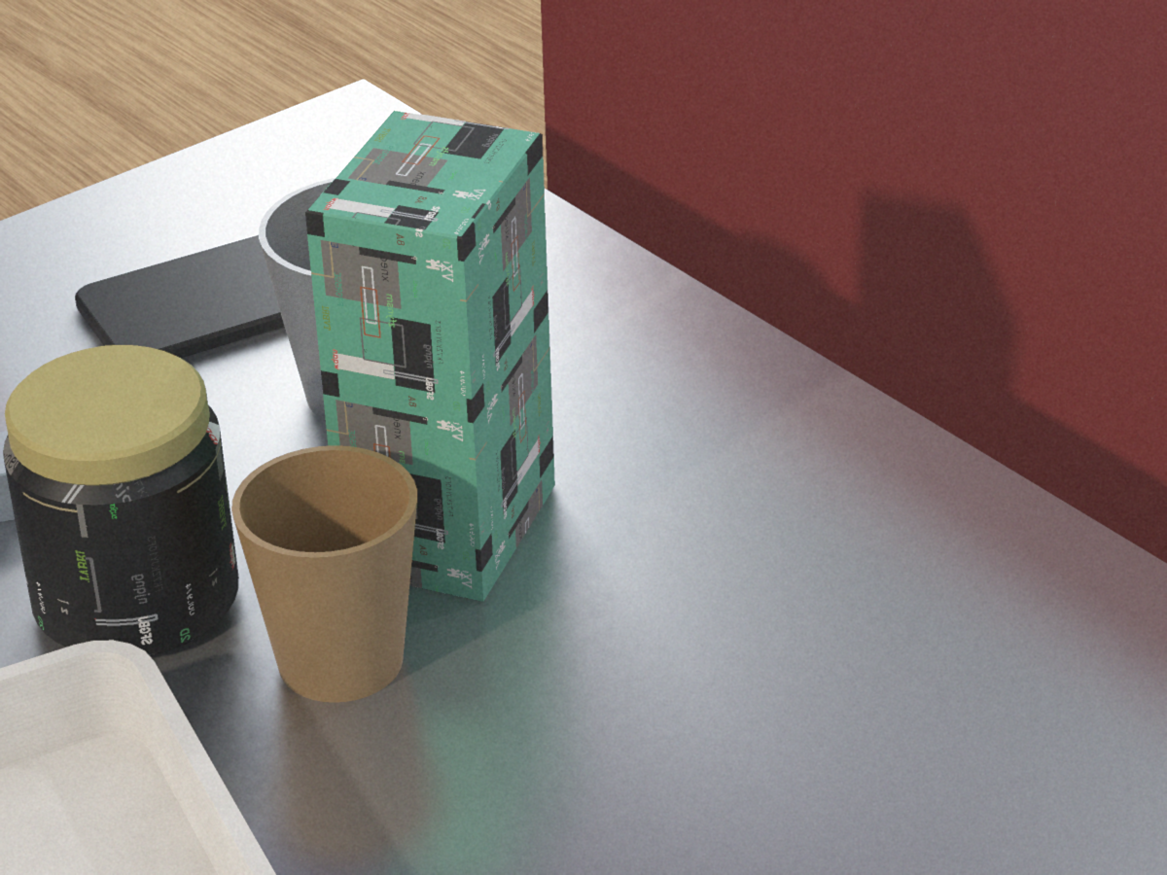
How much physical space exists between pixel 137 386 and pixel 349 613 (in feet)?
0.410

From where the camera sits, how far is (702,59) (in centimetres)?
141.4

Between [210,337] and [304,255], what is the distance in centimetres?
7.2

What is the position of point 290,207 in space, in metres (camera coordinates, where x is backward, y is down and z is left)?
(-1.164, -0.101, 0.129)

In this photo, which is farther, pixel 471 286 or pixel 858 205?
pixel 858 205

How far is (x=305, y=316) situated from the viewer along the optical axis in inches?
44.51

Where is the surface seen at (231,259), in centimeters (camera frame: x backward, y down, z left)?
(-127.3, -8.6, 16.9)

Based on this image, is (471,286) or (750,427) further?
(750,427)

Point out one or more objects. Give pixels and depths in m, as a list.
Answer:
- jar (121, 499): 0.994 m
- cup (332, 594): 0.980 m

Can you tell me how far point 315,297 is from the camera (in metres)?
1.008

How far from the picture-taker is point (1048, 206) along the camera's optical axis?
124.8 centimetres

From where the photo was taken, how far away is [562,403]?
3.876ft

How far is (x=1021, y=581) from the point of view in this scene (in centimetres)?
107.2

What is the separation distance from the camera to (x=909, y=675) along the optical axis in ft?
3.368

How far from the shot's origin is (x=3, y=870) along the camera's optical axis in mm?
947

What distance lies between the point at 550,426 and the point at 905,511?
0.154 meters

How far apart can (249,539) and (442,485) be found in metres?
0.095
